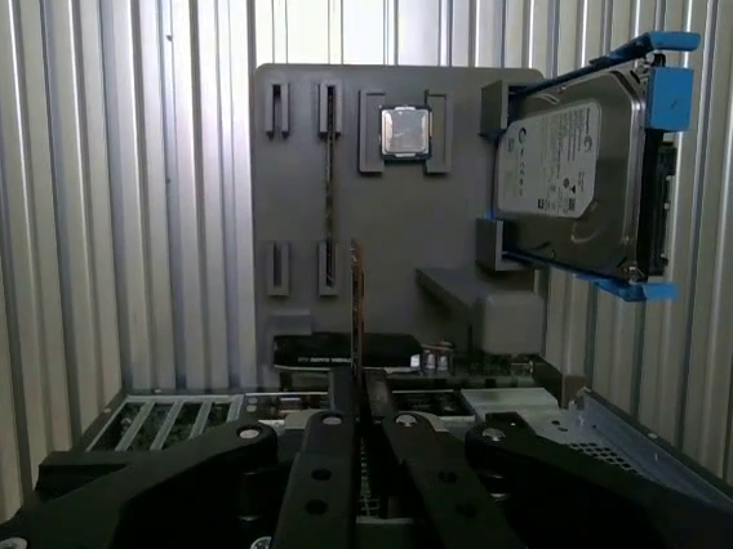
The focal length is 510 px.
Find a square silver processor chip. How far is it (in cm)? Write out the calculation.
Pixel: (404, 124)
Edges: (405, 106), (405, 159)
Apparent size = 159 - 106 = 53 px
True size ≈ 3.5 cm
Distance from the camera = focal length * true size / apparent size = 510 * 3.5 / 53 = 33.7 cm
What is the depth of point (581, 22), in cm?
36.3
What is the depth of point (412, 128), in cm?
34.4
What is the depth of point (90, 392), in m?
0.375
